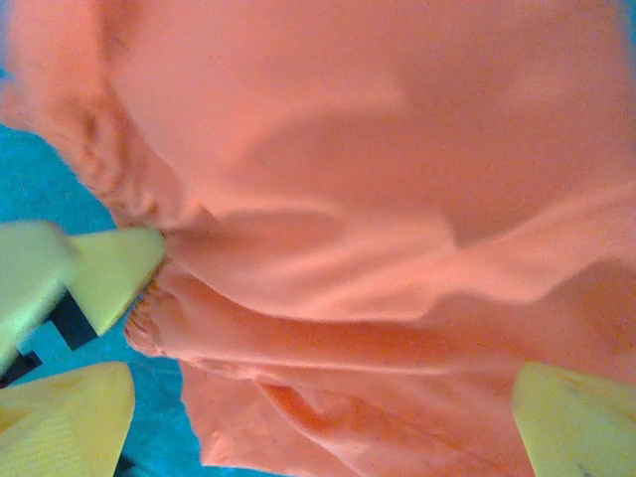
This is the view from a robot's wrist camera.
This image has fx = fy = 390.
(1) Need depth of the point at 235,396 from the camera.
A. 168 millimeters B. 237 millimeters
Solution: B
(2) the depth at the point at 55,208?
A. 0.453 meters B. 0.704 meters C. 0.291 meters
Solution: C
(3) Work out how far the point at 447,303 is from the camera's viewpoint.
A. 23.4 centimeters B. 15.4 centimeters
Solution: B
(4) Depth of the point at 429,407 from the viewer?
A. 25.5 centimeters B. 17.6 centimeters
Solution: B
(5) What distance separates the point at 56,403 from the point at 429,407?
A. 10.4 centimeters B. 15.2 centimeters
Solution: B
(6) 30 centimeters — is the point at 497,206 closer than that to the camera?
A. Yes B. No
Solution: A
